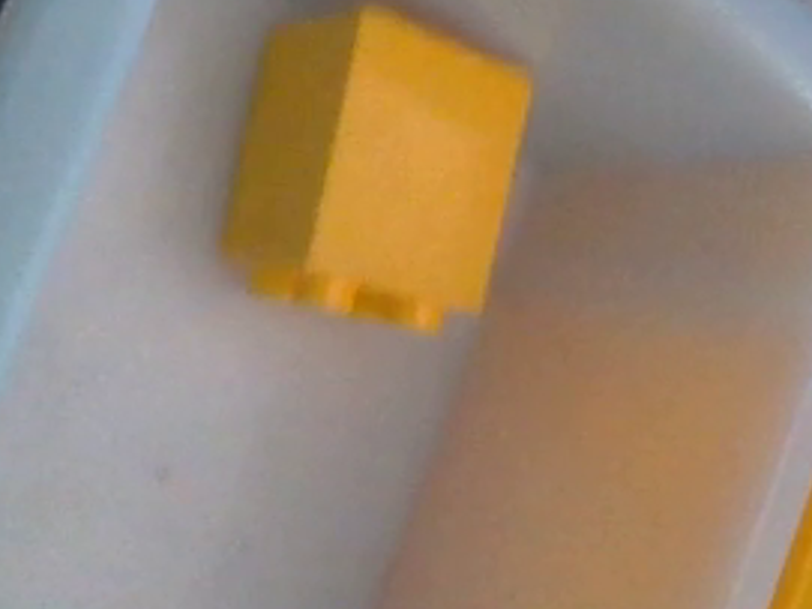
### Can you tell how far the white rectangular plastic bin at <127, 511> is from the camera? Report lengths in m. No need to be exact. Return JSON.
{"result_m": 0.19}

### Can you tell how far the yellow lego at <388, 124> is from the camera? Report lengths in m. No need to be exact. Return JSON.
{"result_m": 0.17}

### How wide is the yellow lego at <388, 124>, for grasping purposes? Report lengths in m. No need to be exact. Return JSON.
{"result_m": 0.04}

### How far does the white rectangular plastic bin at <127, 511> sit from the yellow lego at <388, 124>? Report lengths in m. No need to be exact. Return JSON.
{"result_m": 0.07}

